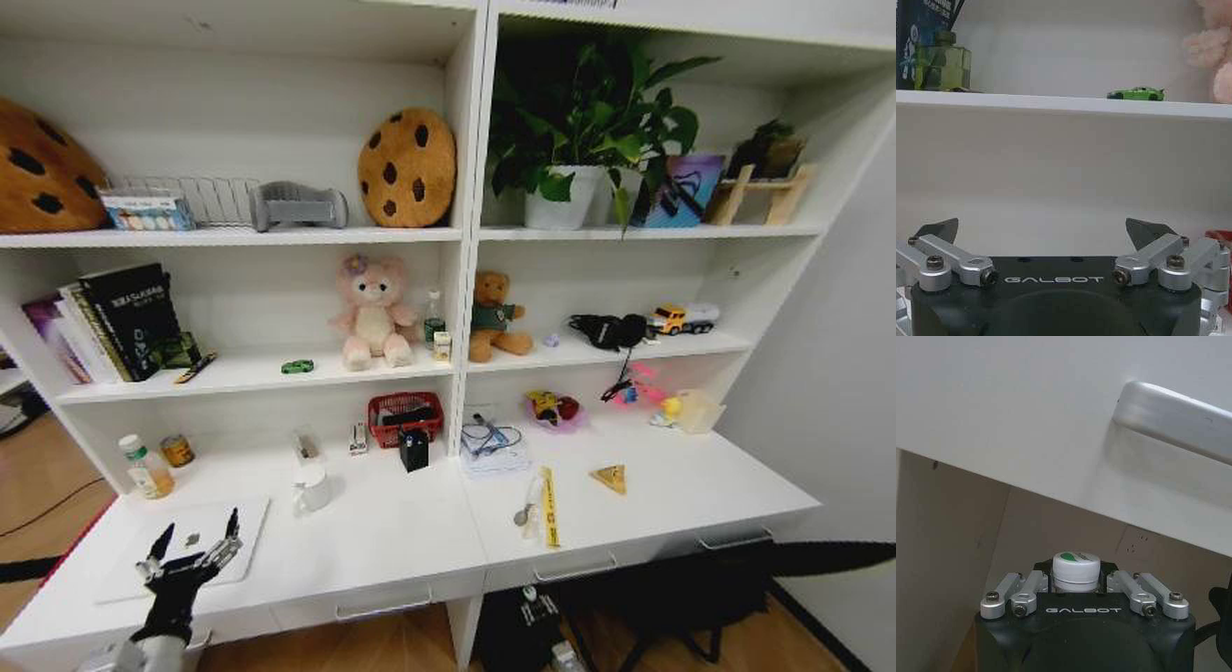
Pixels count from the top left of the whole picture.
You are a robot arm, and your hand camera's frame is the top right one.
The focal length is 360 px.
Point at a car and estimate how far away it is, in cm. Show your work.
Location: (1135, 92)
Endpoints: (1107, 93), (1164, 93)
Apparent size = 1164 − 1107 = 57 px
Physical size ≈ 8.3 cm
Depth = focal length × physical size / apparent size = 360 × 8.3 / 57 = 52.4 cm
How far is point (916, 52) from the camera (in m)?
0.63
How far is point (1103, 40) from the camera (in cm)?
72.1
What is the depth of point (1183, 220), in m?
0.72
